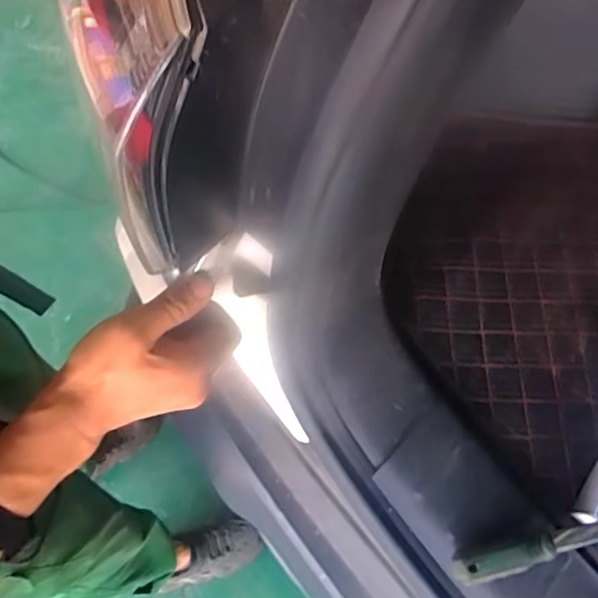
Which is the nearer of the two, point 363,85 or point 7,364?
point 363,85

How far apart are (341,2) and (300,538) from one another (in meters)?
0.484

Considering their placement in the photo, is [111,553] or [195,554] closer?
[111,553]

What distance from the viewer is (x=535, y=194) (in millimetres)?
611

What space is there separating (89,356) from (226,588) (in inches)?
40.28

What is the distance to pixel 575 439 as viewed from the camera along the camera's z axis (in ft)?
1.767

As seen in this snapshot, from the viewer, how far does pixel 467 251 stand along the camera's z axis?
1.952 ft

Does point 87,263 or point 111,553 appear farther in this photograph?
point 87,263

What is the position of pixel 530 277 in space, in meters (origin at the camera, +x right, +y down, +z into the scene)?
(0.255, -0.024, 0.591)

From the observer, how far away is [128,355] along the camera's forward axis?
337 millimetres

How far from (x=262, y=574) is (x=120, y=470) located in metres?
0.384

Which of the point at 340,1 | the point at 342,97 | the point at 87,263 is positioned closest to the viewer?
the point at 340,1

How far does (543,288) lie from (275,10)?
461 mm

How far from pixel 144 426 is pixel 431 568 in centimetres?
86.8

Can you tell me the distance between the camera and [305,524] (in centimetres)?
54.6

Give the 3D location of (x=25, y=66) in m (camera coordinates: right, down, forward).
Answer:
(-0.815, -0.697, 1.630)

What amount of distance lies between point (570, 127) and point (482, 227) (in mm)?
180

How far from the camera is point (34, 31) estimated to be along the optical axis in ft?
5.260

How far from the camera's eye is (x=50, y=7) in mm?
1580

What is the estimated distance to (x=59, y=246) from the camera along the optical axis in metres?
1.426

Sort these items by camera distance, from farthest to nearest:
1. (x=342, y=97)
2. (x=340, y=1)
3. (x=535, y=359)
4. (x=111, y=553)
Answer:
(x=111, y=553) > (x=535, y=359) > (x=342, y=97) > (x=340, y=1)

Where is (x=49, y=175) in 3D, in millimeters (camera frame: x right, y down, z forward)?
(-671, -337, 1484)

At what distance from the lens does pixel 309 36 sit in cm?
24.1
